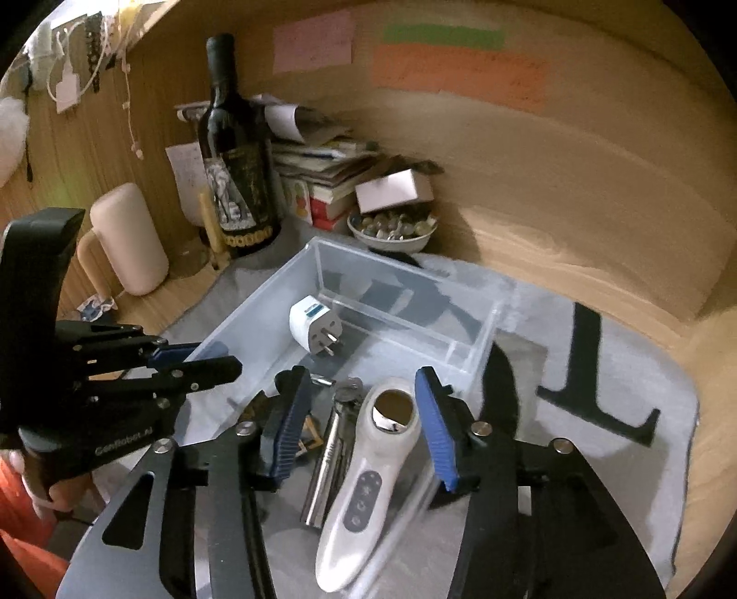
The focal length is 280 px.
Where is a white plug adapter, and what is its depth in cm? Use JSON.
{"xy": [313, 327], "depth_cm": 22.2}
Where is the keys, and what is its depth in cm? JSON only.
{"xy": [348, 387], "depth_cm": 19.9}
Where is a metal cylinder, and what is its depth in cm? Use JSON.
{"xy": [330, 466], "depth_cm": 16.2}
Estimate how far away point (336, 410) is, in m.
0.19
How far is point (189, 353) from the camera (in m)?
0.16
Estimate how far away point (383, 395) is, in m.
0.18
